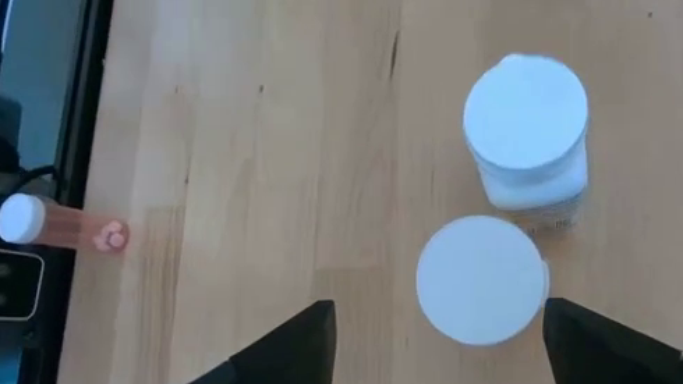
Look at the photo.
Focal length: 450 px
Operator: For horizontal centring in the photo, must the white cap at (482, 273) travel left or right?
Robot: left
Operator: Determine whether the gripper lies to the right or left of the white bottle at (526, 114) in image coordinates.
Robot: left
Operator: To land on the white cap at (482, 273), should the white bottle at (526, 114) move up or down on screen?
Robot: down
